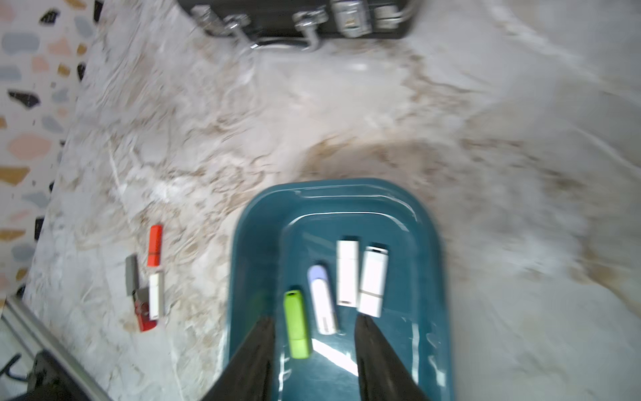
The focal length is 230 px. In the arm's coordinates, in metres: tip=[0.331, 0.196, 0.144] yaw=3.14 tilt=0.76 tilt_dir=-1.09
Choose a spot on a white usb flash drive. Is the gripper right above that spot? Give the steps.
White usb flash drive: at (375, 258)
Going straight down, the gripper lands at: (369, 284)
Error right in the image: about 0.006 m
Error up in the image: about 0.022 m
Image right, in the arm's axes = (cos(yaw), sin(yaw)) = (cos(3.14), sin(3.14)) = (-1.000, 0.002)
Image up, in the arm's axes = (-sin(yaw), cos(yaw)) = (-0.002, -1.000)
Move = error right * image right + error up * image up = 0.006 * (-1.000, 0.002) + 0.022 * (-0.002, -1.000) = (-0.006, -0.022) m
Goal = tip + move = (0.331, 0.196) + (-0.006, -0.022) = (0.325, 0.174) m
Distance to move = sqrt((-0.006)^2 + (-0.022)^2) = 0.023 m
Lined up (within 0.02 m)? 0.023 >= 0.02, so no
